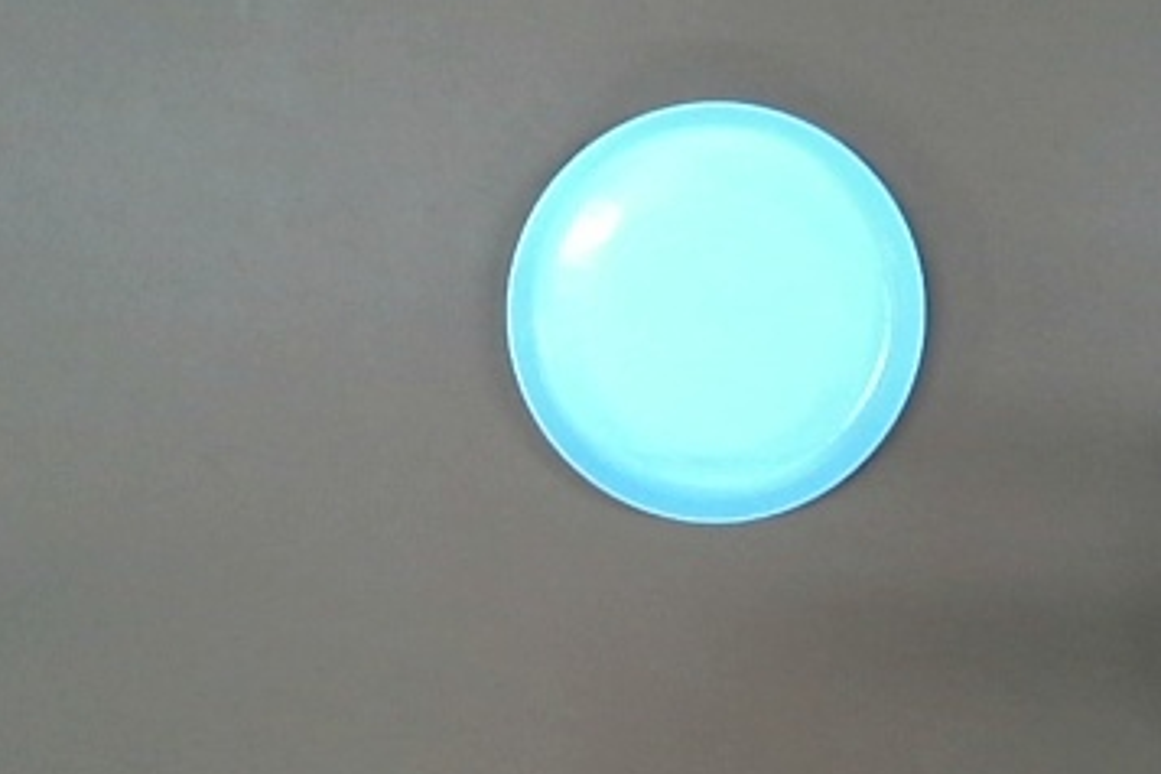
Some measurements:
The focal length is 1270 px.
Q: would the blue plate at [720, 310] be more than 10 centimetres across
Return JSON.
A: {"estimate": true}
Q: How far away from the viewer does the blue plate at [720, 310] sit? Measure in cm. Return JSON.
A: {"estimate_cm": 57.5}
